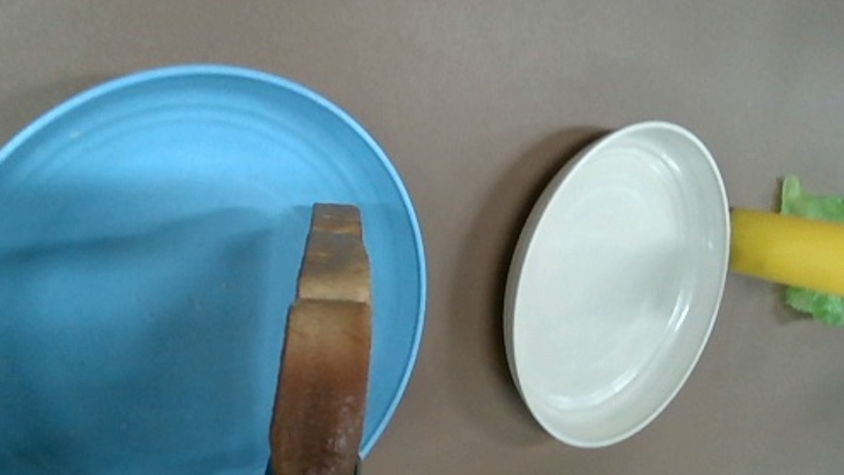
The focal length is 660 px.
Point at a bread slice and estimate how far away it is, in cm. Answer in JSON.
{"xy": [318, 352], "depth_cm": 14.3}
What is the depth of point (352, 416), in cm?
14.2
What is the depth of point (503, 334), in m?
0.381
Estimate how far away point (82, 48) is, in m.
0.236
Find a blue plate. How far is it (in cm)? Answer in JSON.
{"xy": [58, 335], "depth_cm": 24.4}
